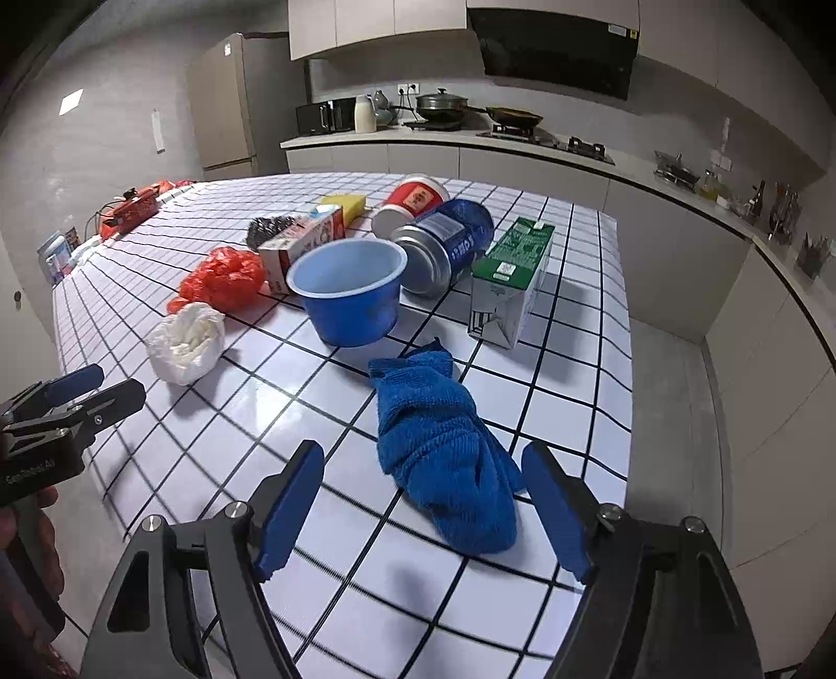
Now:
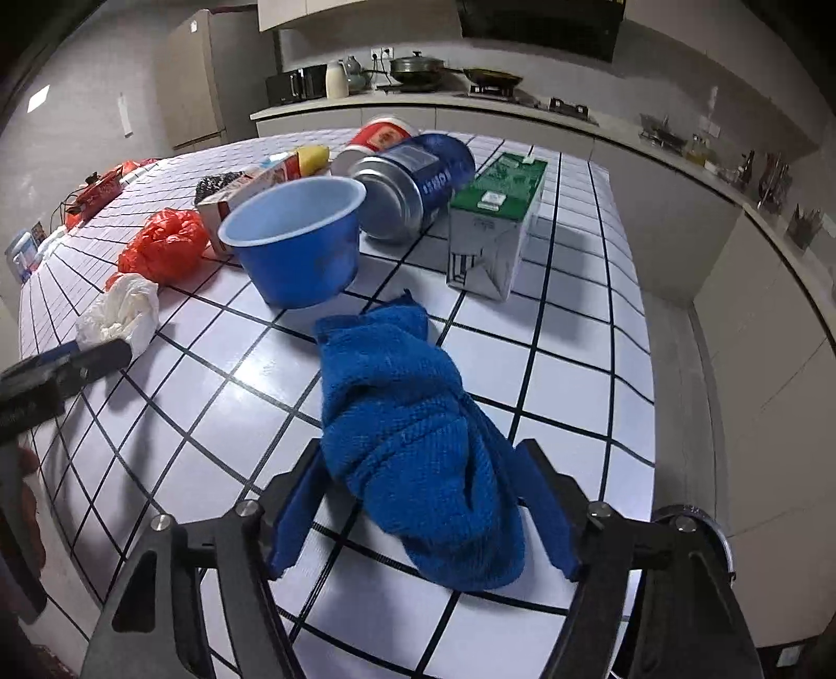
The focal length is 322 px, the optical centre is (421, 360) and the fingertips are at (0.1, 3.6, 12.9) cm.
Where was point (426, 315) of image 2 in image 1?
[451, 358]
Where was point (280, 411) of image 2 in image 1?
[338, 425]
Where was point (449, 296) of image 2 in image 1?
[469, 344]
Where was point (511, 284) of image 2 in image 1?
[518, 335]
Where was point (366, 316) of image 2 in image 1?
[409, 359]
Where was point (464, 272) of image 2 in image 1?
[481, 325]
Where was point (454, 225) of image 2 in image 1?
[475, 288]
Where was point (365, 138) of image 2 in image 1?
[401, 198]
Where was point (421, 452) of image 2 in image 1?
[448, 451]
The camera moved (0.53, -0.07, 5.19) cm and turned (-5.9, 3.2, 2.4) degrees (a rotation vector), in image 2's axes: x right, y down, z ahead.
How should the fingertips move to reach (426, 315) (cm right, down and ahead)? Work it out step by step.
Match in image 1: (451, 358)
Lens distortion: small
Without the rotation = (451, 358) rotated by (5.9, -3.2, -2.4) degrees = (432, 324)
Shift in y = 324 - 315 = 9 px, too small to triangulate
Estimated depth ≈ 15.6 cm
Right of the camera = (x - centre x) · depth / focal length = (426 - 421) · 15.6 / 322 = 0.2 cm
Down from the camera = (y - centre y) · depth / focal length = (315 - 360) · 15.6 / 322 = -2.2 cm
From the fingertips = (right, down, depth) - fingertips = (0.2, -2.2, 15.6) - (0.1, 3.6, 12.9) = (0.1, -5.8, 2.7) cm
Between the fingers? no
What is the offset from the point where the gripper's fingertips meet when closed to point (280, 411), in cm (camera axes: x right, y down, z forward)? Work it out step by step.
Match in image 1: (338, 425)
Lens distortion: too large to triangulate
Estimated depth ≈ 13.6 cm
Right of the camera ≈ -6.4 cm
Down from the camera ≈ 2.3 cm
From the fingertips = (right, down, depth) - fingertips = (-6.4, 2.3, 13.6) - (0.1, 3.6, 12.9) = (-6.5, -1.3, 0.7) cm
Between the fingers? no
